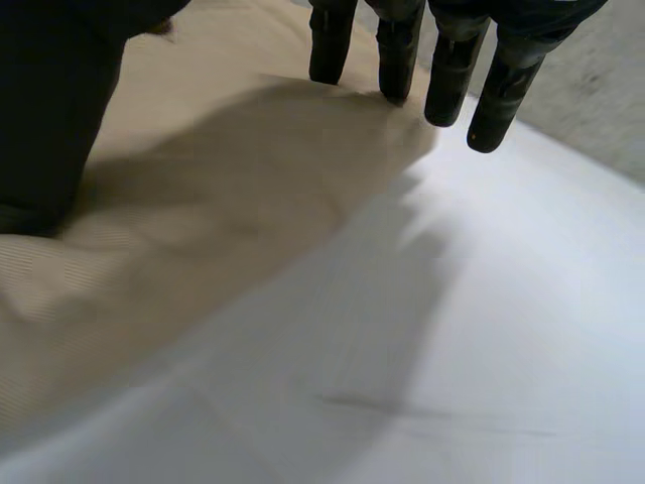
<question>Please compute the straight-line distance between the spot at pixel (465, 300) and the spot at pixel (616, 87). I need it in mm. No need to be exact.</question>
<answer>444 mm</answer>
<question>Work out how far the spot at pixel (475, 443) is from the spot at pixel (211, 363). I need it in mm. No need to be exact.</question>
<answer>80 mm</answer>
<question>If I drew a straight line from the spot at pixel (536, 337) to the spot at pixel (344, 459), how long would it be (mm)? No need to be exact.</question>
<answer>105 mm</answer>
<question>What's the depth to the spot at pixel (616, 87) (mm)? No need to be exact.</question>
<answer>449 mm</answer>
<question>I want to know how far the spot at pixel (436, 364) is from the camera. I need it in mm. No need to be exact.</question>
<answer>134 mm</answer>
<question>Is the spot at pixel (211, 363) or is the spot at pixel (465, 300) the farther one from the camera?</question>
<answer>The spot at pixel (465, 300)</answer>
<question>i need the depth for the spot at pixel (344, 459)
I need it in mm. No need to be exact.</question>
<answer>100 mm</answer>
